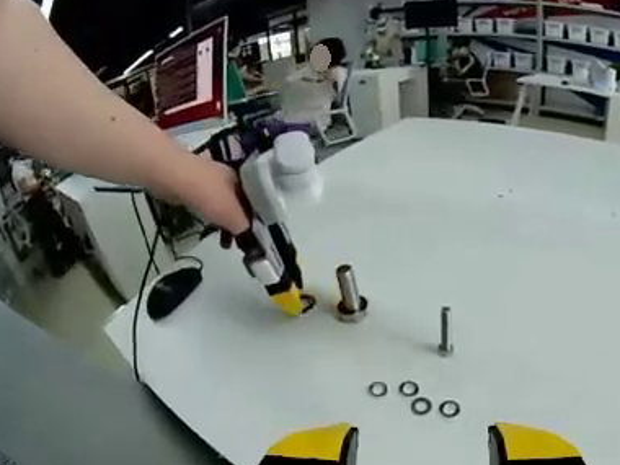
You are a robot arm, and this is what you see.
### Locate the thick stud and estimate the distance from the camera (centimeters). If something is missing from the image, reply "unknown".
[348, 291], 38 cm

### Depth of the point at [485, 92] from the viewer, in centimeters? Roughly is fine.
approximately 473 cm

### What distance is the thin stud from the camera at, in centimeters? Roughly is fine. If something is missing from the image, reply "unknown".
approximately 29 cm

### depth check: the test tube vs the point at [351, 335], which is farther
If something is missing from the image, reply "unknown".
unknown

### depth from camera for the point at [544, 136]
[centimeters] Roughly is fine.
approximately 87 cm

